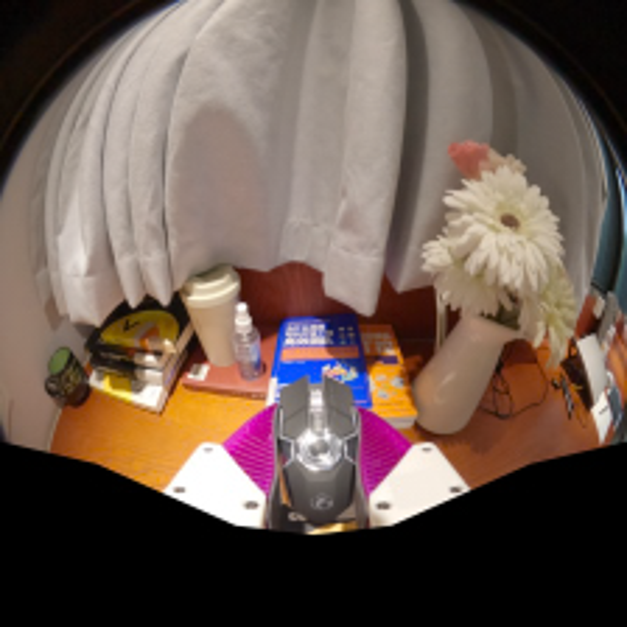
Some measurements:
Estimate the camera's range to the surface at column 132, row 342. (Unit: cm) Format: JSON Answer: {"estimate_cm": 33.9}
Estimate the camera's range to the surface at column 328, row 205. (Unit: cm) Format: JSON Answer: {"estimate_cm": 32.2}
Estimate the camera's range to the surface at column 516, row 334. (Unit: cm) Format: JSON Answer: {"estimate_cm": 20.9}
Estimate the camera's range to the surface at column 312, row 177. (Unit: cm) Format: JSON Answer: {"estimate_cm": 31.8}
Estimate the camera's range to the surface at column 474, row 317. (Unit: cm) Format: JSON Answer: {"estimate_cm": 23.3}
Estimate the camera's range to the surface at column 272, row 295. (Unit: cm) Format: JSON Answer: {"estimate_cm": 45.6}
